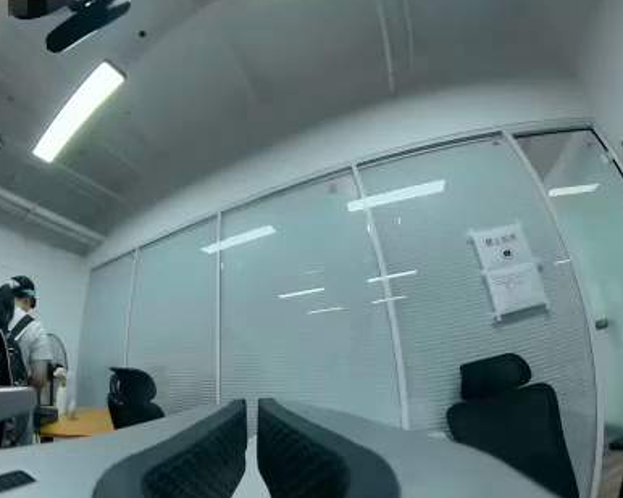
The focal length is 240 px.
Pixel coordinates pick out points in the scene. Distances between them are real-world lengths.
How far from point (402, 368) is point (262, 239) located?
4.180 feet

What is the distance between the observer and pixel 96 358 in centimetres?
191.0

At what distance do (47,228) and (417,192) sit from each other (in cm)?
440.1

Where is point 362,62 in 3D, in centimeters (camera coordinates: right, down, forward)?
(61.3, -193.7, 231.2)

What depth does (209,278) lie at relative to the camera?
1.844m

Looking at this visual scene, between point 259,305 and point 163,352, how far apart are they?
0.999m

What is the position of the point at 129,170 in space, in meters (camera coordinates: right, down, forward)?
(-2.550, -1.240, 2.852)

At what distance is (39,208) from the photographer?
1796mm

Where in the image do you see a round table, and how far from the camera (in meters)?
[76, 423], 0.958 meters

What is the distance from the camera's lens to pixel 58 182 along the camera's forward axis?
2.300 metres

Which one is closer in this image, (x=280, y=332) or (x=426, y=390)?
(x=426, y=390)

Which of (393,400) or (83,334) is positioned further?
(83,334)

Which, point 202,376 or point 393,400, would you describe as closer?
point 393,400

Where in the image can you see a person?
(10, 331)

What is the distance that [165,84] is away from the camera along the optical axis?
6.850 feet

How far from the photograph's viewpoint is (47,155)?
141.5 cm

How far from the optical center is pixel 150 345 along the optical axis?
1749mm

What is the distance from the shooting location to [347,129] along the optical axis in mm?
2015

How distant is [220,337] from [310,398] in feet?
2.541
